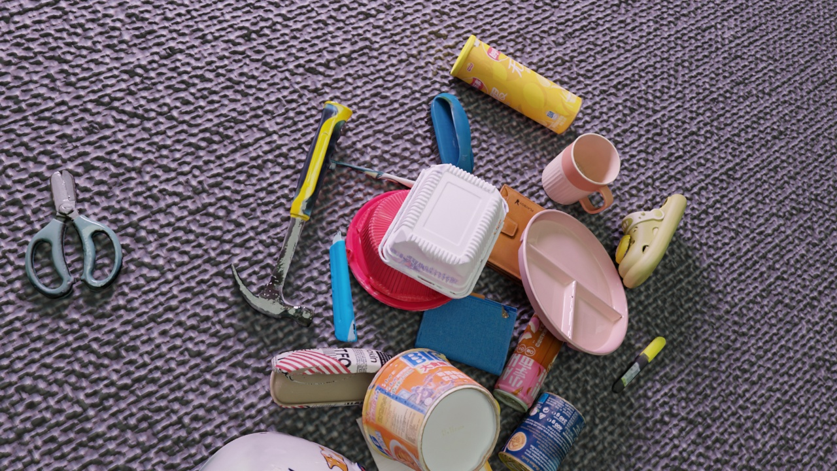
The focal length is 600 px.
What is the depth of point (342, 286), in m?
0.830
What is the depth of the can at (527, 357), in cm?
87.0
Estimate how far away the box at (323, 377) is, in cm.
78.9
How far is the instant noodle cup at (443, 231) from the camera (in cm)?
80.1
